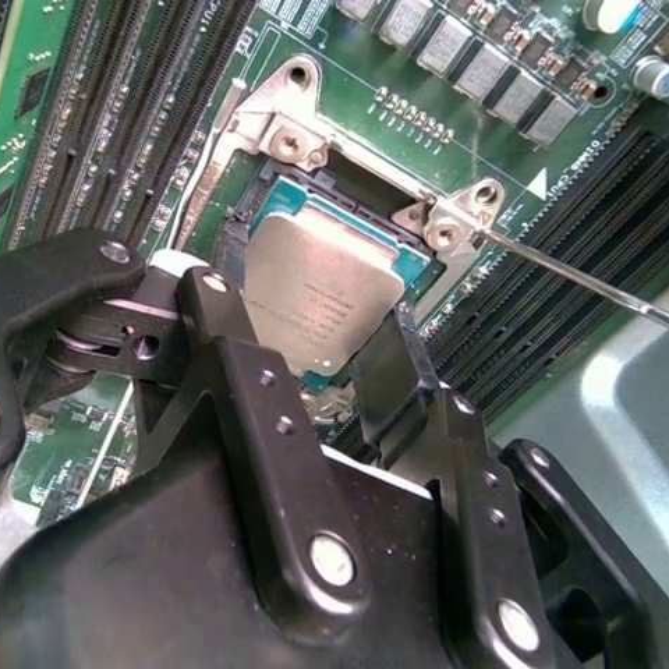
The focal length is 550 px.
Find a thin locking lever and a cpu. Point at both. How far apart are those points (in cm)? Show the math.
Thin locking lever: pixel (605, 291), depth: about 10.4 cm
Cpu: pixel (319, 286), depth: about 14.5 cm
Gap across the image: about 5.1 cm
Depth gap = 14.5 - 10.4 = 4.1 cm
Straight-line distance = sqrt(gap across the image^2 + depth gap^2) = sqrt(5.1^2 + 4.1^2) = 6.5 cm
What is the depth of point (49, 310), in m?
0.085
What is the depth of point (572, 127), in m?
0.130
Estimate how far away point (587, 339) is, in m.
0.165
